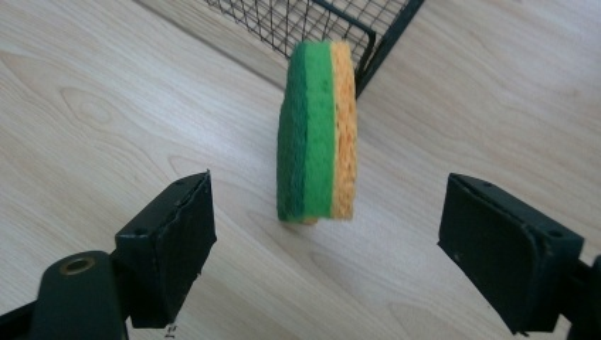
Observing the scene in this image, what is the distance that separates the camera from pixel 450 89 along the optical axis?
241mm

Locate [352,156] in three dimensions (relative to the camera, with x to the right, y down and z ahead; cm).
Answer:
(2.0, -0.5, 11.9)

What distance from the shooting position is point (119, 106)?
0.733ft

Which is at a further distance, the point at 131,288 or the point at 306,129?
the point at 306,129

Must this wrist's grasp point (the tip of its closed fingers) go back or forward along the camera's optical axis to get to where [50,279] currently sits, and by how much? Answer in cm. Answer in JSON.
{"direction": "back", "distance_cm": 5.4}

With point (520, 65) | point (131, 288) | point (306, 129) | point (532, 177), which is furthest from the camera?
point (520, 65)

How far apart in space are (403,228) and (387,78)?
11.6cm

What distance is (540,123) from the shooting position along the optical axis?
0.237m

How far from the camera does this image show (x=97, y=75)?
22.9 cm

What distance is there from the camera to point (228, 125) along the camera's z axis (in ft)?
0.733

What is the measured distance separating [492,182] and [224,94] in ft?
0.678

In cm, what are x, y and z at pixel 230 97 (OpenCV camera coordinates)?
(-5.2, -5.4, 23.0)

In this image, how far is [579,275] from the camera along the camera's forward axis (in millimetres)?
62

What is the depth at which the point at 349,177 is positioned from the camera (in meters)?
0.118

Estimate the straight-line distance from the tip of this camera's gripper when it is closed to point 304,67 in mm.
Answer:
51

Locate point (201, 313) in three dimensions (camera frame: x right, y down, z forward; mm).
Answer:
(-60, 89, 189)

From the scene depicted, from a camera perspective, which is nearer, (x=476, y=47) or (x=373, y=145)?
(x=373, y=145)

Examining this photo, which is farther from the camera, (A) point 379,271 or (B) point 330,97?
(A) point 379,271

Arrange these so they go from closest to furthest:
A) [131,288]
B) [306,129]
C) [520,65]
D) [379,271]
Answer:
[131,288]
[306,129]
[379,271]
[520,65]

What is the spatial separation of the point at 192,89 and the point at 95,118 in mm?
71

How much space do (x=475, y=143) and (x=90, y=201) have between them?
27.5 centimetres

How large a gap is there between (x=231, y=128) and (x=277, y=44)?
79 millimetres

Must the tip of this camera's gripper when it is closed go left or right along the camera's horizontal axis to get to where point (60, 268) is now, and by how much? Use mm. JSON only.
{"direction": "left", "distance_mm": 57}

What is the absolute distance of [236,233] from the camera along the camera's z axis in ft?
0.665

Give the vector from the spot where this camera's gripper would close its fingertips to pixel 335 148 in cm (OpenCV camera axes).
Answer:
(0.4, -1.5, 0.5)

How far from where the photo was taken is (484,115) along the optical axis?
9.30 inches

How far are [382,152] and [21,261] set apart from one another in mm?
246
